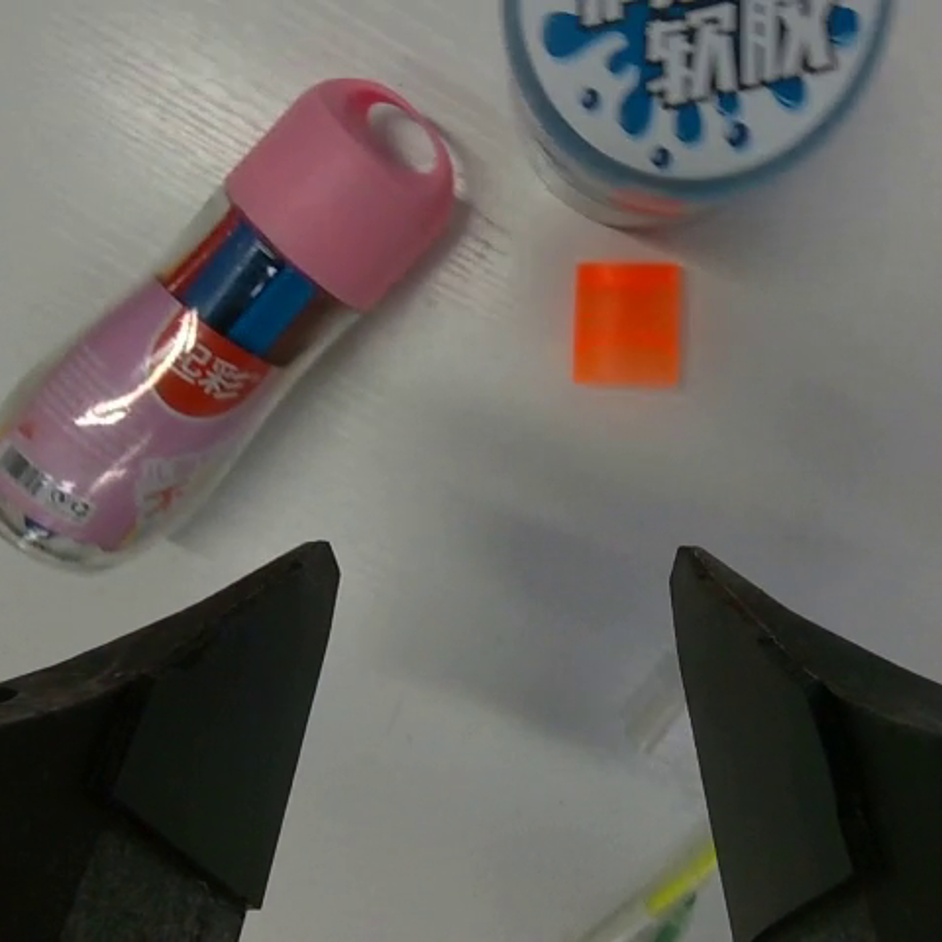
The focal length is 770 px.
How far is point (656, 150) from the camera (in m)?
0.13
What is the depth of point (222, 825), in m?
0.10
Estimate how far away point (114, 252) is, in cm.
20.2
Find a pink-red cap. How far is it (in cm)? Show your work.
Location: (352, 216)
Endpoints: (281, 120), (424, 251)
Span in the image = sqrt((424 - 281)^2 + (251 - 120)^2) = 194 px
Physical span ≈ 4.0 cm
Distance = focal length * physical span / span in the image = 770 * 4.0 / 194 = 15.9 cm
